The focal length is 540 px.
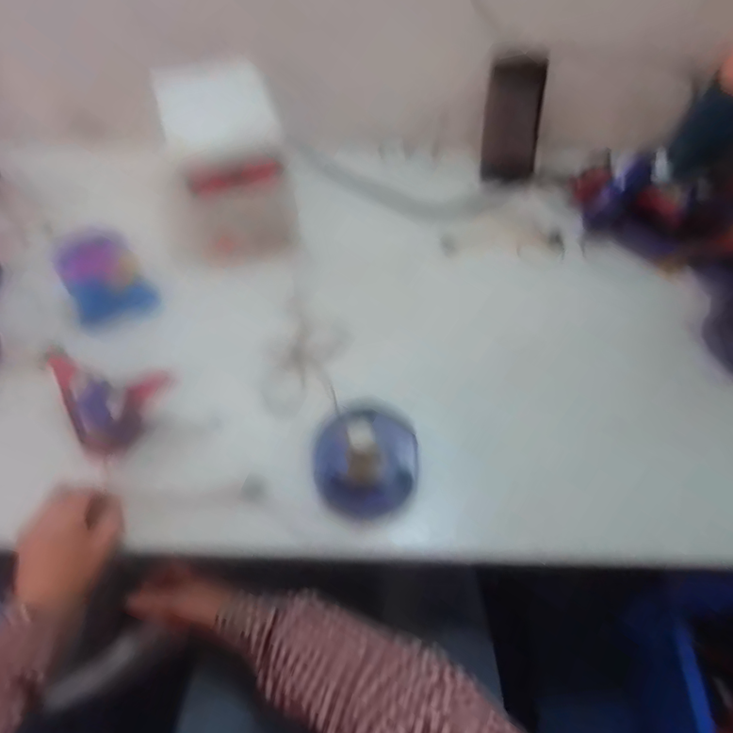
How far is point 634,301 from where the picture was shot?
2.300 feet

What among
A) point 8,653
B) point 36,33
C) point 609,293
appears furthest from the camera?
point 609,293

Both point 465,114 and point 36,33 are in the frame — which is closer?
point 36,33

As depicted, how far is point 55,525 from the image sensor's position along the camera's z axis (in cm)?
46.8

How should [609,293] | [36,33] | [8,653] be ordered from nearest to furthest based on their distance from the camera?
[8,653] < [36,33] < [609,293]

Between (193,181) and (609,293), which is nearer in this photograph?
(193,181)

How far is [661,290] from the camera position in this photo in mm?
683

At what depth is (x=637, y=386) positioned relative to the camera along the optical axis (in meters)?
0.666

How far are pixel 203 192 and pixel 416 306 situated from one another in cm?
29.8

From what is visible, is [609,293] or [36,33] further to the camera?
[609,293]

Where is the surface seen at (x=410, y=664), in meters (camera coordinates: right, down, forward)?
(0.035, 0.237, 0.429)

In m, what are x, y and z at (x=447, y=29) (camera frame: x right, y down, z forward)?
(0.099, -0.415, 0.665)

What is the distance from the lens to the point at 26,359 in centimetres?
63.4

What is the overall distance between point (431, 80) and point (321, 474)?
1.716ft

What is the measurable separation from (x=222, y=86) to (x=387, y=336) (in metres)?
0.373

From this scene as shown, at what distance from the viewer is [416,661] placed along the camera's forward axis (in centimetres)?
43.0

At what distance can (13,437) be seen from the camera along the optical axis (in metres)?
0.625

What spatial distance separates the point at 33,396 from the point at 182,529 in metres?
0.251

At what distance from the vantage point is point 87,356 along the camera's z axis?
0.649 meters

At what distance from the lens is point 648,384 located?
2.151 ft

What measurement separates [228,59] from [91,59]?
0.152 m

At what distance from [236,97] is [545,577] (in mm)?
751

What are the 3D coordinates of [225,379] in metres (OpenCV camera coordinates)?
(-0.162, 0.015, 0.619)
